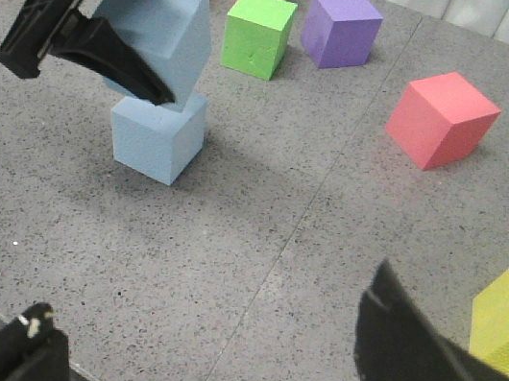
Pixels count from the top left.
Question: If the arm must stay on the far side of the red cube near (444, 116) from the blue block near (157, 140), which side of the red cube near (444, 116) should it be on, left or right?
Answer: right

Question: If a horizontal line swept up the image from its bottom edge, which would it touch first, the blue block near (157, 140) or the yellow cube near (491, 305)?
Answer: the yellow cube

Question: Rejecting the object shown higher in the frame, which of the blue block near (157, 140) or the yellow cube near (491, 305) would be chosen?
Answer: the yellow cube

